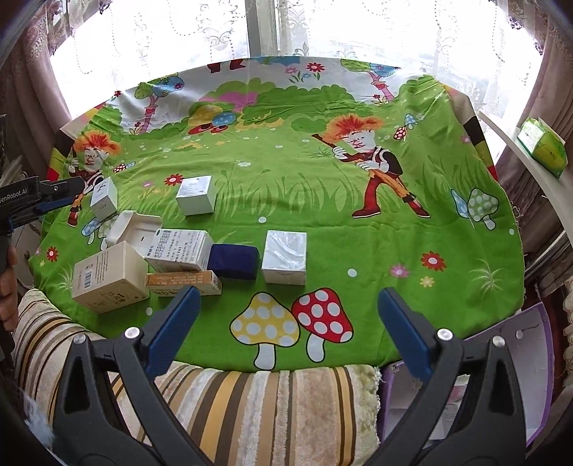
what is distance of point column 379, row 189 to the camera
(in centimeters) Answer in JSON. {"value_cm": 29.9}
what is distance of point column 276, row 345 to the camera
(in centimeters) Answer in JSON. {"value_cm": 17.8}
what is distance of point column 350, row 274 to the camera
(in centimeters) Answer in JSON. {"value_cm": 22.0}
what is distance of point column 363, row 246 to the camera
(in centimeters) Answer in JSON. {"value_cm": 24.1}
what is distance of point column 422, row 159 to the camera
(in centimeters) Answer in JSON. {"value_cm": 28.7}
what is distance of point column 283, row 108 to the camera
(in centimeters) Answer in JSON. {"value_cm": 44.2}
